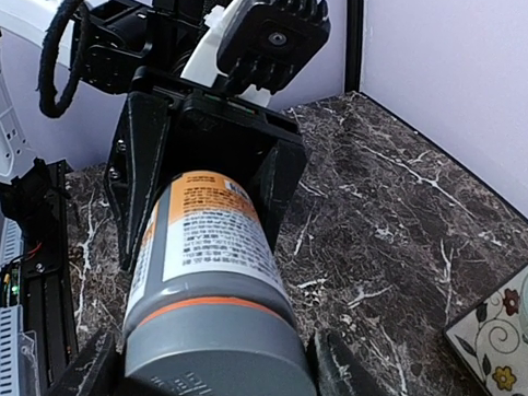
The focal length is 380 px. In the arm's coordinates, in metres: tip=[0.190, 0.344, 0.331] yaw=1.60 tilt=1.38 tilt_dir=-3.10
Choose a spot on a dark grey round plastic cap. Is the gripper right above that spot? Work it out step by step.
Dark grey round plastic cap: pixel (231, 360)
Going straight down, the gripper lands at: (216, 349)
Offset right in the picture ≈ 0.005 m
Offset up in the picture ≈ -0.012 m
Picture right, in the arm's axes = (cos(yaw), sin(yaw)) = (cos(1.60), sin(1.60)) = (-0.029, 1.000)
Picture up, in the arm's axes = (-sin(yaw), cos(yaw)) = (-1.000, -0.029)
Move = offset right · picture right + offset up · picture up = 0.005 · (-0.029, 1.000) + (-0.012) · (-1.000, -0.029) = (0.012, 0.005) m
Goal = tip + move = (0.190, 0.344) + (0.012, 0.005) = (0.202, 0.349) m
Length of the move = √(0.012² + 0.005²) = 0.013 m
Lined up (within 0.02 m)? 0.013 < 0.02, so yes
